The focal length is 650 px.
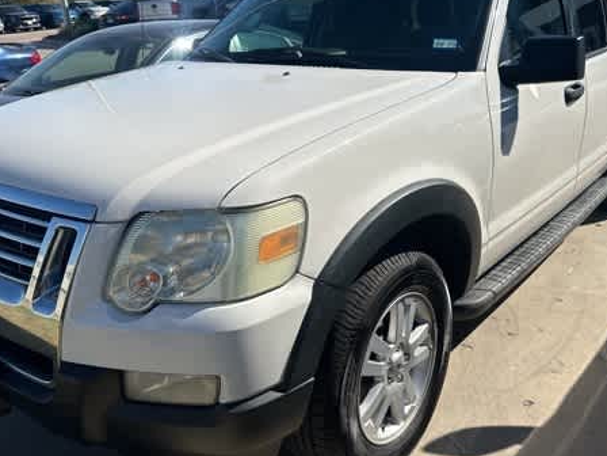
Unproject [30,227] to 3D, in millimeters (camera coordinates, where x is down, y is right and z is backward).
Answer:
(-3, -791, -1926)

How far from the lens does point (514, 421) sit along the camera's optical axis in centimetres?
268

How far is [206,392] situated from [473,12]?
195 cm

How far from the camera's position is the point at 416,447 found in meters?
2.59

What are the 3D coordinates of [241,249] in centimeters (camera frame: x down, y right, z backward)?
(6, -16, -175)

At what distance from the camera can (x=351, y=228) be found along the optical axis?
198 centimetres

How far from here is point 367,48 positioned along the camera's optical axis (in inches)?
114

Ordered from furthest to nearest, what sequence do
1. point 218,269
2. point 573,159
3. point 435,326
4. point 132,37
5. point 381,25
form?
1. point 132,37
2. point 573,159
3. point 381,25
4. point 435,326
5. point 218,269

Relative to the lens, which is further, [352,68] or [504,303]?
[504,303]

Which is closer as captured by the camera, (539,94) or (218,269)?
(218,269)

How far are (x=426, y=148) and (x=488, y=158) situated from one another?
46 cm

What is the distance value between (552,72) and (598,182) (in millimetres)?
1872

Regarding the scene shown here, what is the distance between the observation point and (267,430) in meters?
1.85

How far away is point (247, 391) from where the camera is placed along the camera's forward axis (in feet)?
5.87

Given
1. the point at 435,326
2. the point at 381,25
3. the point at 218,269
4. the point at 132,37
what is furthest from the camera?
the point at 132,37

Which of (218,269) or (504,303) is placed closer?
(218,269)

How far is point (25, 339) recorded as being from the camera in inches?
77.3

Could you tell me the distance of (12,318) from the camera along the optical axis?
1.96 metres

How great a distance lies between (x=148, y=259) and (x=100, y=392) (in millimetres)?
388

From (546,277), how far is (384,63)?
192 cm

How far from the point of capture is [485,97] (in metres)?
2.57

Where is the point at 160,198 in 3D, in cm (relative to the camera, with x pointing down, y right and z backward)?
(-8, -38, -176)

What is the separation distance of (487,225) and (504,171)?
0.25 m
